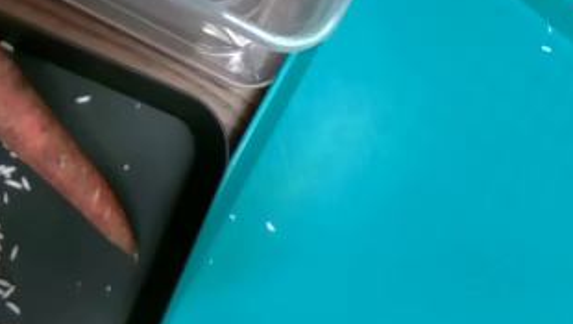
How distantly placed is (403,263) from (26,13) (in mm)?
220

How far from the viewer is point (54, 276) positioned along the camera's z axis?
0.287 m

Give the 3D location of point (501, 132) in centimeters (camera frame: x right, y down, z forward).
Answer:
(12.4, -1.7, 33.6)

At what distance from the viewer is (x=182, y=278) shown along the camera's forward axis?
0.293m

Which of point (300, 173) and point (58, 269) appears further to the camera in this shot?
point (300, 173)

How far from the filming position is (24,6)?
27.8 centimetres

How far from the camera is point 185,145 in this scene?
0.969 ft

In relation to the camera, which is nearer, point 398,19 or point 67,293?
point 67,293

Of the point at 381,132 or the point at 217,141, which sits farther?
the point at 381,132

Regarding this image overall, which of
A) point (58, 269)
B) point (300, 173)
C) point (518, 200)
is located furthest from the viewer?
point (518, 200)

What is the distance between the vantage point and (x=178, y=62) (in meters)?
0.294

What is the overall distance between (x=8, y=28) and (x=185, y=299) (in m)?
0.145

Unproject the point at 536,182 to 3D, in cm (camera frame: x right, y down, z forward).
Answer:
(14.9, 1.2, 34.4)

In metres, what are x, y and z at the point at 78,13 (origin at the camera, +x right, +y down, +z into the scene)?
(-0.091, -0.065, 0.283)

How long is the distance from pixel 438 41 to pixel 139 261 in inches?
7.57

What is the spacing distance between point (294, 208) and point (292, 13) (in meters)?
0.113

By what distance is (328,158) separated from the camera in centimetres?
31.4

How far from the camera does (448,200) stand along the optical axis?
332 millimetres

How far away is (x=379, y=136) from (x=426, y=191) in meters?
0.042

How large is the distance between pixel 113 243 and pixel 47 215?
0.103ft

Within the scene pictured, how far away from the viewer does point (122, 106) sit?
28.8 centimetres

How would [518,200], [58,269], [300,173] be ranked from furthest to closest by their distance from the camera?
[518,200], [300,173], [58,269]

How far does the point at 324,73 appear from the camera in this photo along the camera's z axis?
1.018ft
